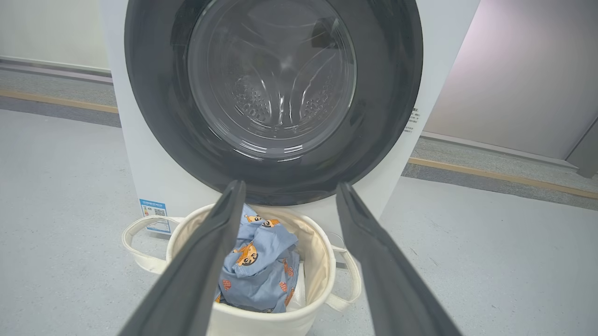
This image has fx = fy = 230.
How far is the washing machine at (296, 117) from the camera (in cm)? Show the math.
True size: about 61.2 cm
Endpoints: (120, 117), (427, 117)
Size in the image = 427 - 120 = 307 px
Depth = focal length * true size / size in the image = 230 * 61.2 / 307 = 45.9 cm
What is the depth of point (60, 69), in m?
1.309
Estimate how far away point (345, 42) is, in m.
0.374
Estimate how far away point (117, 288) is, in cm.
54.3
